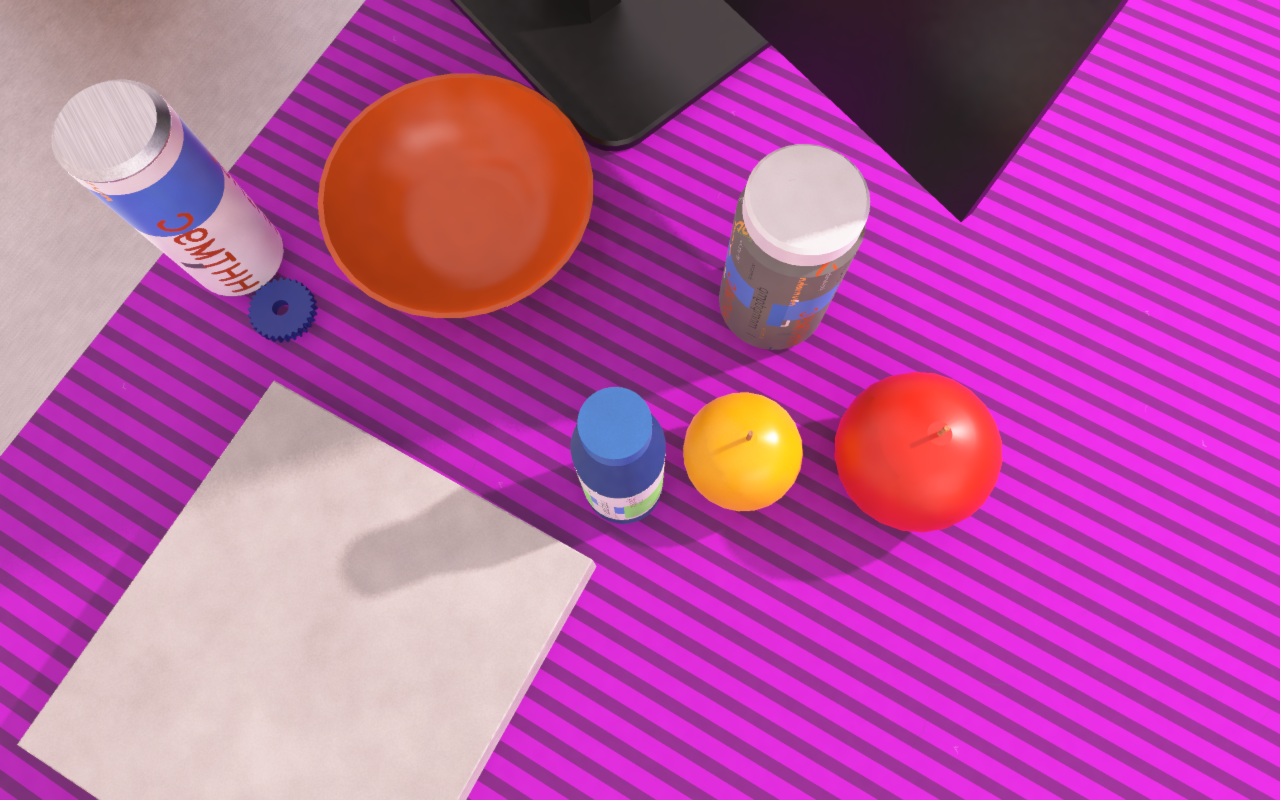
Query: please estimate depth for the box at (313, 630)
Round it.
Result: 0.42 m
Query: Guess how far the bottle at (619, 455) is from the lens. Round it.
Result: 0.34 m
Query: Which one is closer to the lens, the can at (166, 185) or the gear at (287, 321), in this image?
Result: the can
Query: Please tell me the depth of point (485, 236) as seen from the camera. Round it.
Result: 0.51 m
